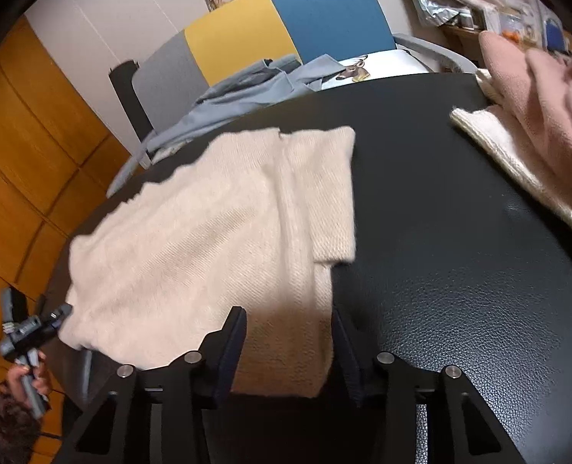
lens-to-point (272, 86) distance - 68.0 cm
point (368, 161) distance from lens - 20.5 cm
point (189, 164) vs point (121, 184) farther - point (121, 184)
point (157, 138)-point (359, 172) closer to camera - point (359, 172)
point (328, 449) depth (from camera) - 8.6 cm
